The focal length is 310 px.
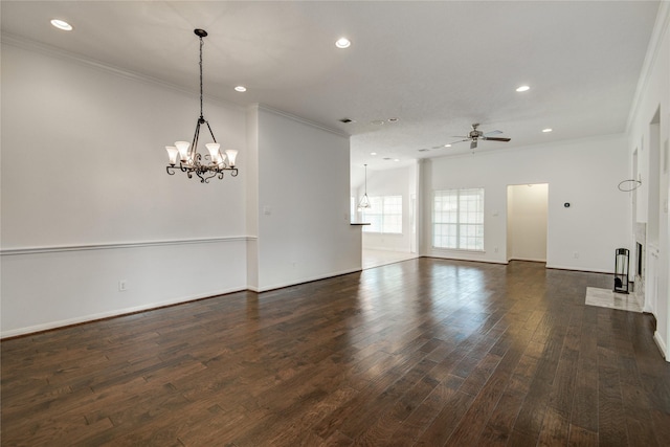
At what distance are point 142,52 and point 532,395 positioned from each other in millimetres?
4834

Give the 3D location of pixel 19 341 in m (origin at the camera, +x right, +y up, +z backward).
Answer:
(-3.15, -1.18, -3.07)

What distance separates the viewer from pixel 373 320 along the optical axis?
12.1ft

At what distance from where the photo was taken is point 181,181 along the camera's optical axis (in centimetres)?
436

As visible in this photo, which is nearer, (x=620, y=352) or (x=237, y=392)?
(x=237, y=392)

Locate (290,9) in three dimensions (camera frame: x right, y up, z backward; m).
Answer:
(-0.38, 1.85, -2.65)

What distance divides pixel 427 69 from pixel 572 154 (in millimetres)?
5540

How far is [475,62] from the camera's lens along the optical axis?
3533mm

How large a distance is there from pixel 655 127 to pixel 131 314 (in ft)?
22.4

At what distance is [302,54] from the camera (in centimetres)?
339

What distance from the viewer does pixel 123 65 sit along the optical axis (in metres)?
3.68

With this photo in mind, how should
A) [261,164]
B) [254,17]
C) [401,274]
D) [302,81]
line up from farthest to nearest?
[401,274] > [261,164] > [302,81] > [254,17]

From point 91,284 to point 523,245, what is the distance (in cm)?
971

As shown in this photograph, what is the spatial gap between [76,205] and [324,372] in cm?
335

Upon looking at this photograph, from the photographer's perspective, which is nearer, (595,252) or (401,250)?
(595,252)

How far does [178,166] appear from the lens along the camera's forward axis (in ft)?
13.7

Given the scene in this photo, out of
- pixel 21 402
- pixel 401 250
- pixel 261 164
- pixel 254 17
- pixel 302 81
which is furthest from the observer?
pixel 401 250

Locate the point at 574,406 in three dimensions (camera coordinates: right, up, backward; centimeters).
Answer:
(158, -121, -203)

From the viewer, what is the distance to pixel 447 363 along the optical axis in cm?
261

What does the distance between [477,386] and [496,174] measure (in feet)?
23.8

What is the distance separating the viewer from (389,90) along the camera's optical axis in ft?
14.2

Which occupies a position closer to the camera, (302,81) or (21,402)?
(21,402)

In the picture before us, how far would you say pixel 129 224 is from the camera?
12.8 feet
